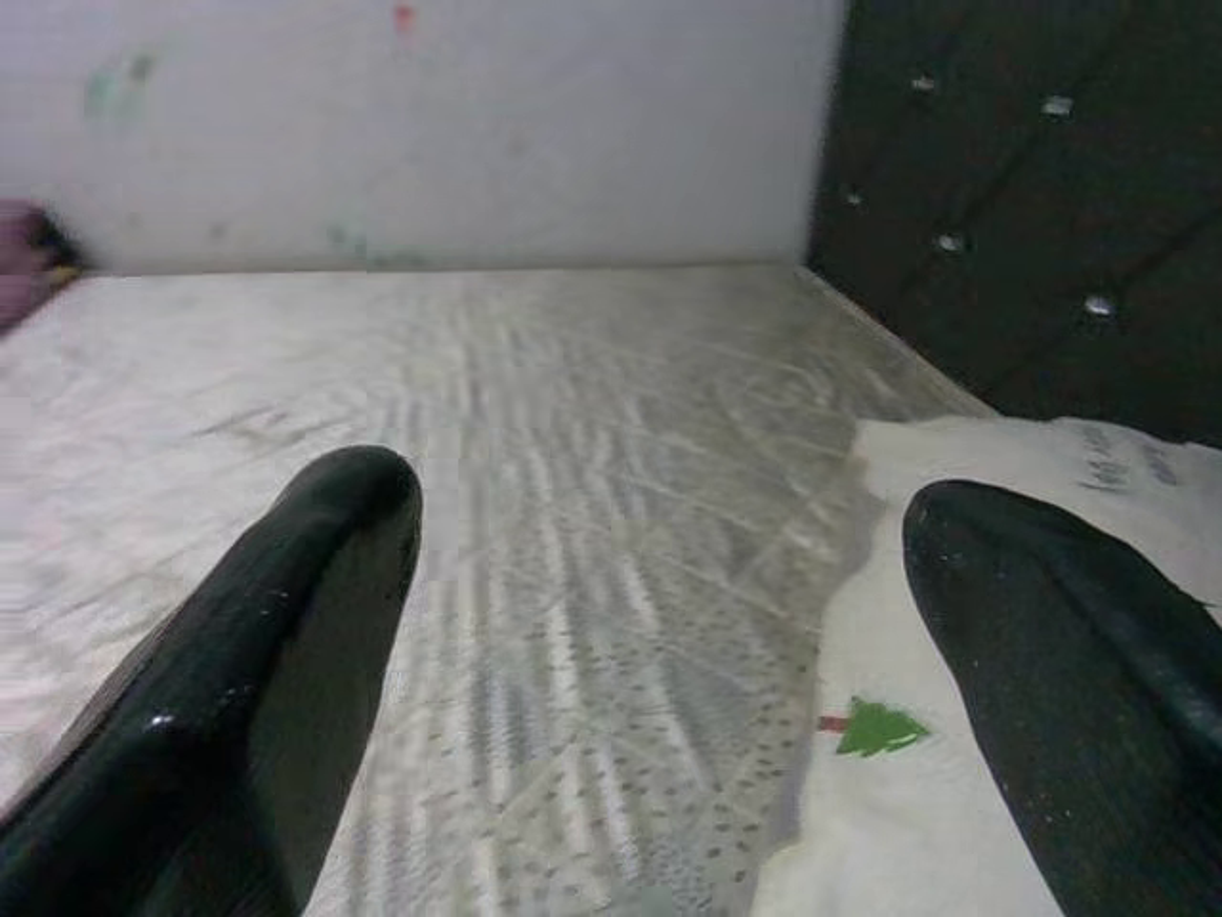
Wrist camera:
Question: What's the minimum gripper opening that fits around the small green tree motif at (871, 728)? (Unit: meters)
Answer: Around 0.036 m across.

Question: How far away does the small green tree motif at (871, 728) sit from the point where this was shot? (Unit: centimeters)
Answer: I'd estimate 39.6 cm.

